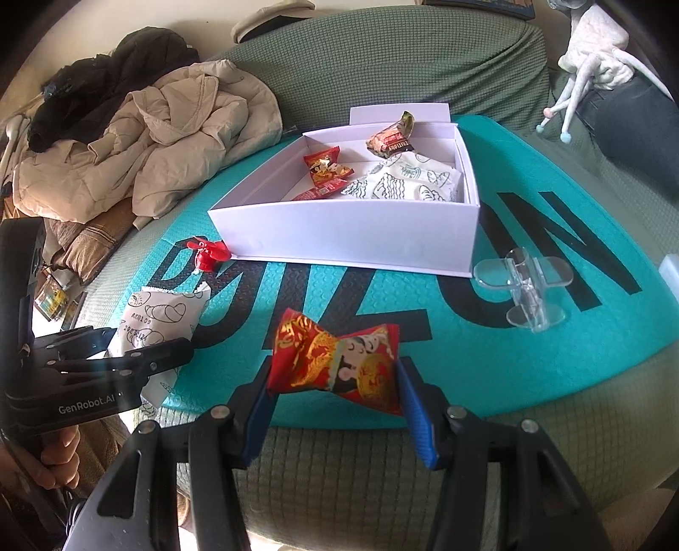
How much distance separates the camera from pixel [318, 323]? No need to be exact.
0.18 m.
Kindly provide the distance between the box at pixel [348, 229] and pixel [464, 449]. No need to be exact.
0.15 m.
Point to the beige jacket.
[169, 140]
